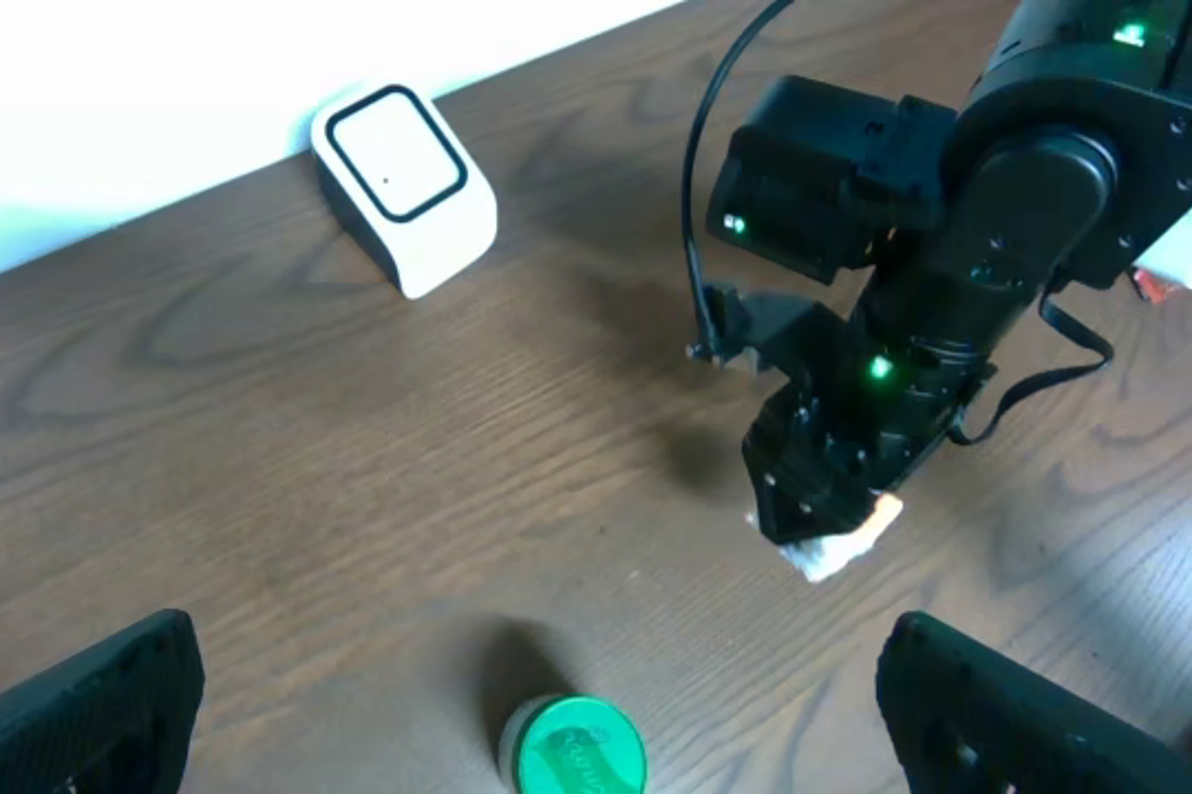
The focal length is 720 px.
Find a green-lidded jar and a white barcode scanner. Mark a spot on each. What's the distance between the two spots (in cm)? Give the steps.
Green-lidded jar: at (570, 742), depth ≈ 35.8 cm
White barcode scanner: at (405, 186), depth ≈ 48.0 cm
Offset in the image plane ≈ 33.1 cm
Depth offset = 48.0 − 35.8 = 12.2 cm
Straight-line distance = √(offset in the image plane² + depth offset²) = √(33.1² + 12.2²) = 35.3 cm
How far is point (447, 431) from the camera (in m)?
0.494
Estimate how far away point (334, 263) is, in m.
0.528
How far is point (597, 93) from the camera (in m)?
0.633
